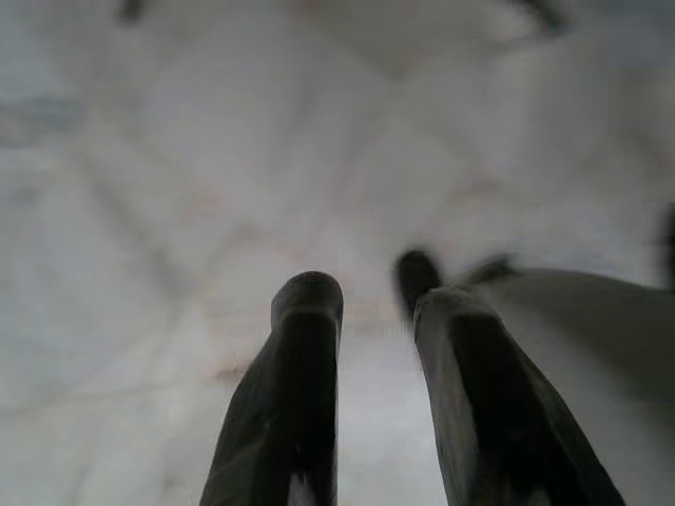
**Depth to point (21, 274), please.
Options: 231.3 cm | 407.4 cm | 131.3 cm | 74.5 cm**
74.5 cm

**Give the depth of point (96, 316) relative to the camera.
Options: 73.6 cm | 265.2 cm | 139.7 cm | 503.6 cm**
73.6 cm

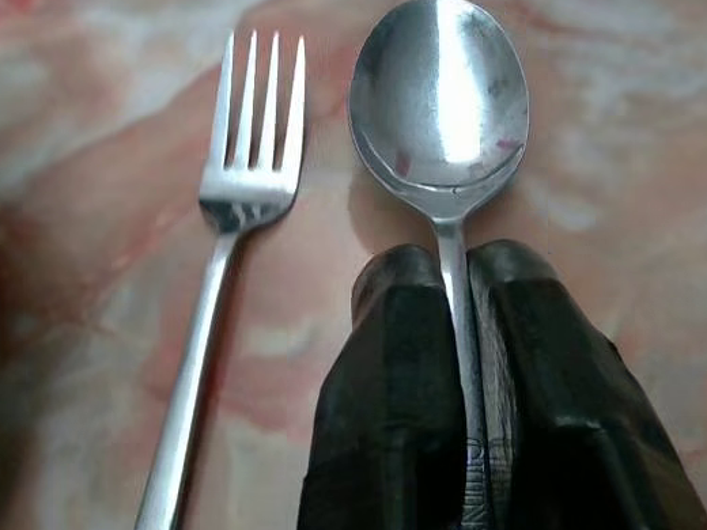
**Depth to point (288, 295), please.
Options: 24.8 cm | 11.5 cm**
11.5 cm

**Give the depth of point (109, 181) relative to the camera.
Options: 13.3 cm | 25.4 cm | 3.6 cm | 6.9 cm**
13.3 cm

